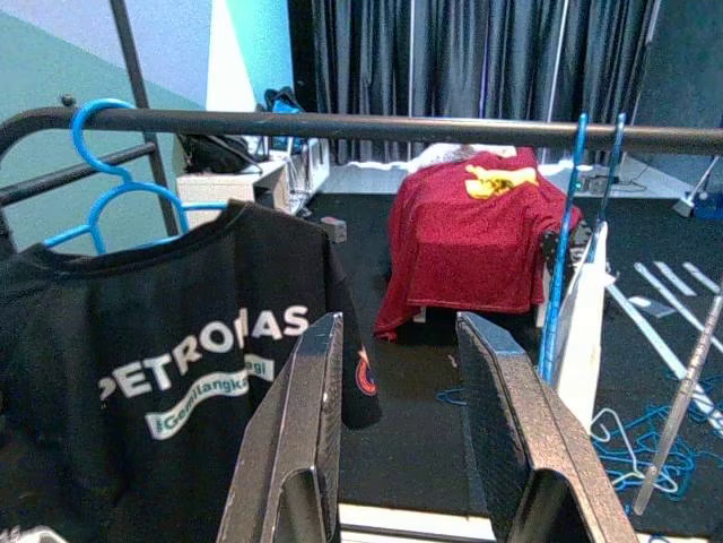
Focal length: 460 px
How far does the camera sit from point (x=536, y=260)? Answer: 139.5 centimetres.
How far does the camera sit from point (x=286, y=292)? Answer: 44.1 centimetres.
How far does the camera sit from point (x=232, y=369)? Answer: 44.8 centimetres.
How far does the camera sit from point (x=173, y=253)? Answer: 38.5 centimetres.
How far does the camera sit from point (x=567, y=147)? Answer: 33.9 centimetres.
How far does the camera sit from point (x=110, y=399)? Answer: 40.0 centimetres.
